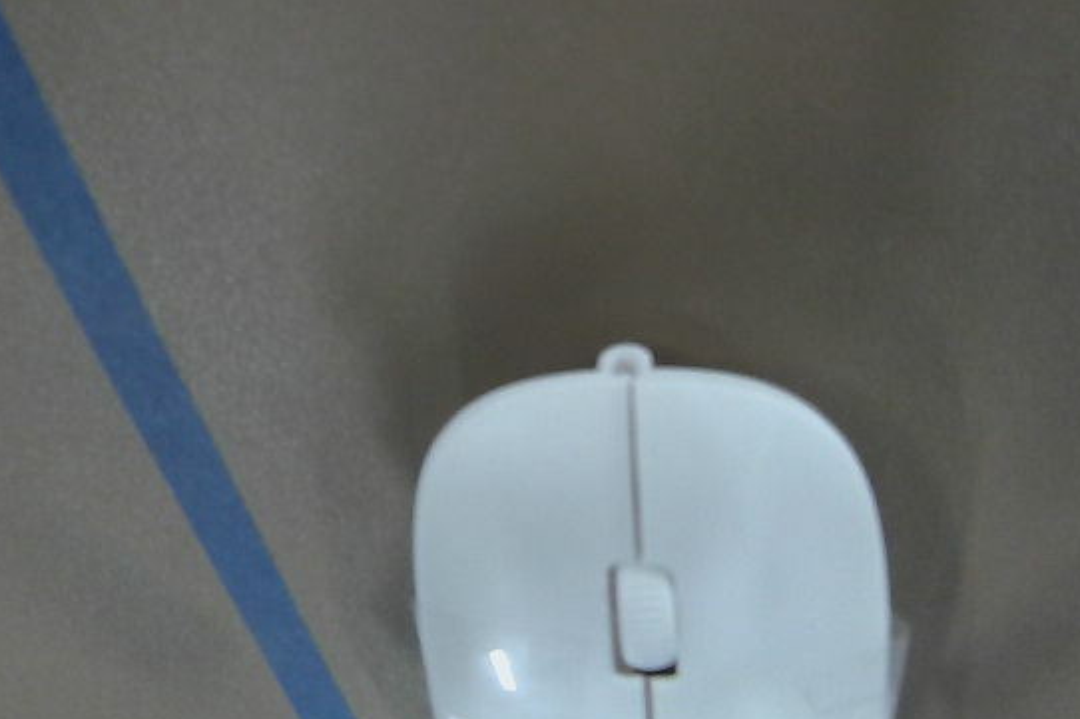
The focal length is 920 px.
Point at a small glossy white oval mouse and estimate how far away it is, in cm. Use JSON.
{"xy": [648, 556], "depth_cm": 11.7}
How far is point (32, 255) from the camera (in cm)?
12.3
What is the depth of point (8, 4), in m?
0.104
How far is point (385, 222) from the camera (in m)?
0.116
